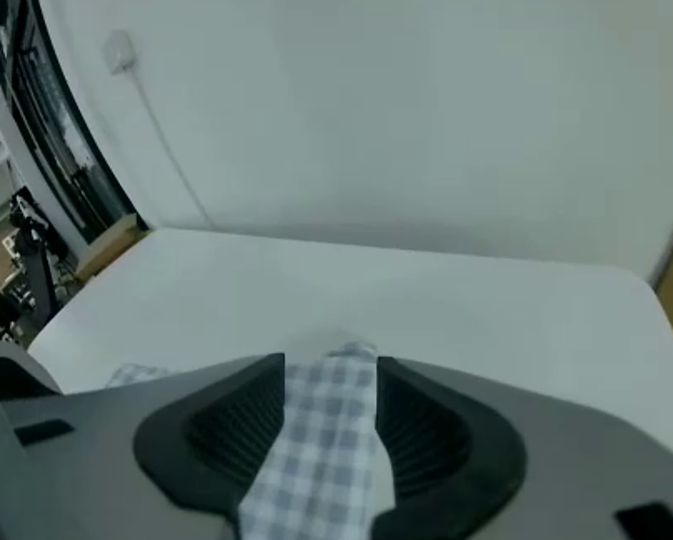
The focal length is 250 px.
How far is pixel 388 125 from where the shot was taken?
0.33 meters

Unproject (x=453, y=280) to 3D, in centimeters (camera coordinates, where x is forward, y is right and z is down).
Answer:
(25.5, 12.4, 1.3)

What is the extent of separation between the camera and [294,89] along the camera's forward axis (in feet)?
1.07

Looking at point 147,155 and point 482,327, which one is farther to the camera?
point 147,155

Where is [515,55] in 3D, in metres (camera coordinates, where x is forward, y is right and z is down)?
(0.200, 0.220, -0.249)

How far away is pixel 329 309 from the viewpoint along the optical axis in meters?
0.28

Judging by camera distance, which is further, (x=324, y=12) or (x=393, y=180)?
(x=393, y=180)

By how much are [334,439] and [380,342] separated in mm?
91

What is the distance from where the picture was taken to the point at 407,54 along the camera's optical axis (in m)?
0.25

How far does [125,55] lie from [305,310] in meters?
0.69

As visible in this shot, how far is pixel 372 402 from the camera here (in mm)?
191

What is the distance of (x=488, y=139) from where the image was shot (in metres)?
0.29

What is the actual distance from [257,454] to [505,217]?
43.8 cm

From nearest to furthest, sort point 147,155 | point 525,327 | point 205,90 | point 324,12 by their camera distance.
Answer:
point 525,327, point 324,12, point 205,90, point 147,155

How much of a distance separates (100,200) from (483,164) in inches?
106.33

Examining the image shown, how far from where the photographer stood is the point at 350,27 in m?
0.24

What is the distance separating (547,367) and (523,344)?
1.06 inches

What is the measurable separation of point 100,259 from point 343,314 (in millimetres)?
915

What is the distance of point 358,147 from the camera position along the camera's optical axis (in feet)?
1.20

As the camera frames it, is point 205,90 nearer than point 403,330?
No

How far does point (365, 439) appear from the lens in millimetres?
171

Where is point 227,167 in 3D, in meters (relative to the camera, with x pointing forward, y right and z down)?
(0.486, -0.235, -0.216)

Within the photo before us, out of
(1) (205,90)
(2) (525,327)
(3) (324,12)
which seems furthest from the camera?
(1) (205,90)
